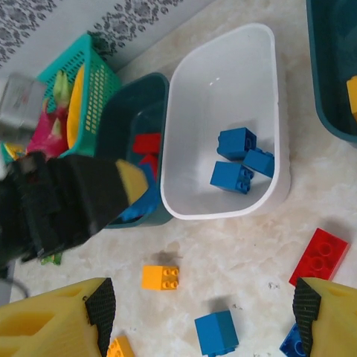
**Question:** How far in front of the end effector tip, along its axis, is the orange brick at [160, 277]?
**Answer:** 8.9 in.

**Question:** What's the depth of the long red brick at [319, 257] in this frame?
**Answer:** 11.3 in.

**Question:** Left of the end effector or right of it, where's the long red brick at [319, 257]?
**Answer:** Right.

